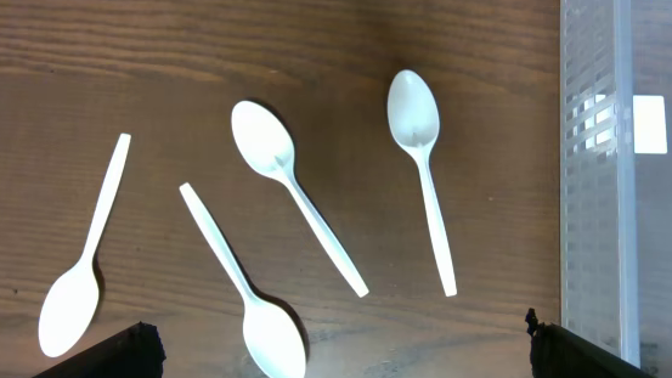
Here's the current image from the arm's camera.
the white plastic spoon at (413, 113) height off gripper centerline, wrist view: up: 0.5 centimetres
